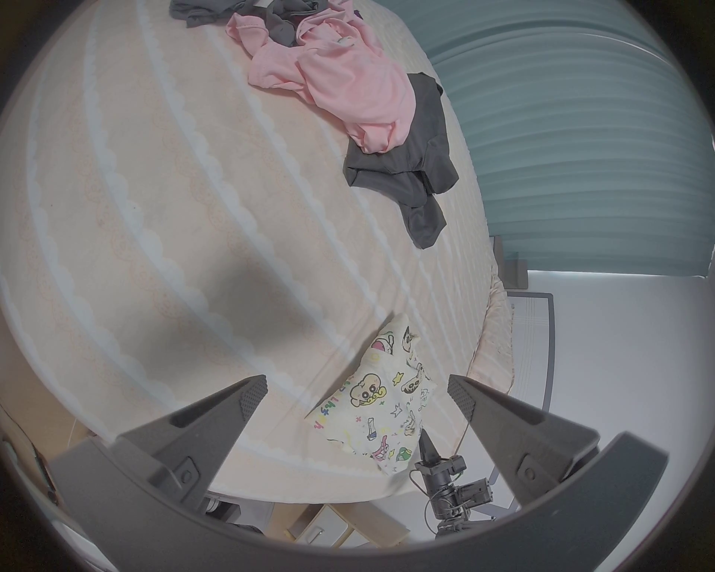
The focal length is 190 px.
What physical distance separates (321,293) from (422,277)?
0.786 feet

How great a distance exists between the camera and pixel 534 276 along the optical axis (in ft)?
4.233

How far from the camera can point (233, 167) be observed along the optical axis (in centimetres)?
14.0

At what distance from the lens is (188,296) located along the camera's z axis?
122mm

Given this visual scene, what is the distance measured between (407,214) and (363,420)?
0.322m

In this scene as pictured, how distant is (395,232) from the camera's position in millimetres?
312

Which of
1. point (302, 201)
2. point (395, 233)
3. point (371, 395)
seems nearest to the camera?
point (302, 201)

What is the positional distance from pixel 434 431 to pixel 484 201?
150.7 cm

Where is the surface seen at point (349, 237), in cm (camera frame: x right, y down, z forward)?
(-0.9, -6.3, 24.4)

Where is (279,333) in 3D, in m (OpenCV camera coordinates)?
(-0.076, 0.046, 0.179)

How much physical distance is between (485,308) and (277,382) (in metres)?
1.076

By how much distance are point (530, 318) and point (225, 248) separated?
1.656 metres

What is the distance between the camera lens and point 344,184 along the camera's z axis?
0.772ft

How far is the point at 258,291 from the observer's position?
16.5 cm

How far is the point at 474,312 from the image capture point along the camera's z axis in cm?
74.9

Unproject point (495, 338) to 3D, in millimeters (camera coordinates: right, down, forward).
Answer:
(714, 269, 844)

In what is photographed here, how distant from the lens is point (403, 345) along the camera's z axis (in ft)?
0.868

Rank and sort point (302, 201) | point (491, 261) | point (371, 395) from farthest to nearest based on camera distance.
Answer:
point (491, 261)
point (371, 395)
point (302, 201)

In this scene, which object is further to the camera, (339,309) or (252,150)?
(339,309)

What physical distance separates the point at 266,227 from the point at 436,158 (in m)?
0.319

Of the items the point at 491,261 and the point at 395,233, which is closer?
the point at 395,233

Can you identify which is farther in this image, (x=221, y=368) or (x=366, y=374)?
(x=366, y=374)

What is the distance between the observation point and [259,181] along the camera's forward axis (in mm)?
160
